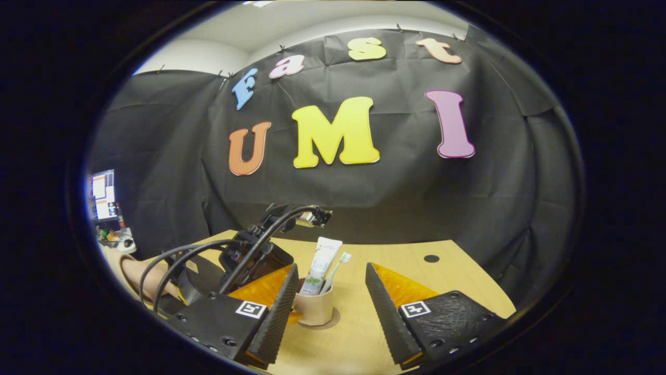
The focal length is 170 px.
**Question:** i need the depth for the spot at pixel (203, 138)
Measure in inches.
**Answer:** ~32.0 inches

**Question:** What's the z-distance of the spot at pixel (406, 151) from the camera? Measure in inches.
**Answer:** ~20.4 inches

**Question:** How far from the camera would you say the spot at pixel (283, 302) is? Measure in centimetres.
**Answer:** ~8.5 centimetres

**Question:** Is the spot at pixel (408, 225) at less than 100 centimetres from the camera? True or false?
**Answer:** True

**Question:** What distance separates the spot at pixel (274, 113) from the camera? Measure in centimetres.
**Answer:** ~70.0 centimetres

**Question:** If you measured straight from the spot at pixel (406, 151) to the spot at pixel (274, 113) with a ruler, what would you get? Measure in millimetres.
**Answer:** ~642 millimetres

